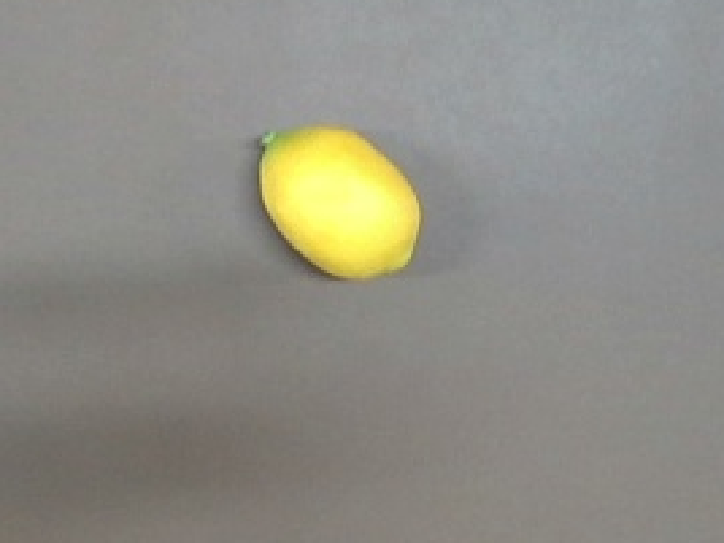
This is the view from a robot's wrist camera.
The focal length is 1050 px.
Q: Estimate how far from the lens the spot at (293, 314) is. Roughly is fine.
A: 22in
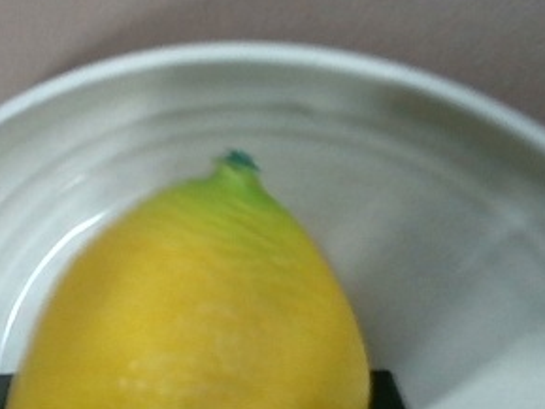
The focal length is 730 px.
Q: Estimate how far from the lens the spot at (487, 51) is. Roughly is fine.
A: 6in
